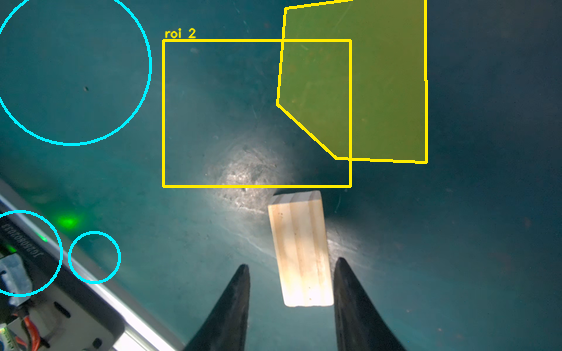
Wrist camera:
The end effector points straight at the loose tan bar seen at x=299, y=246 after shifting one centimetre to the right and zero centimetres up.
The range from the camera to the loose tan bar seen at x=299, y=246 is eleven centimetres.
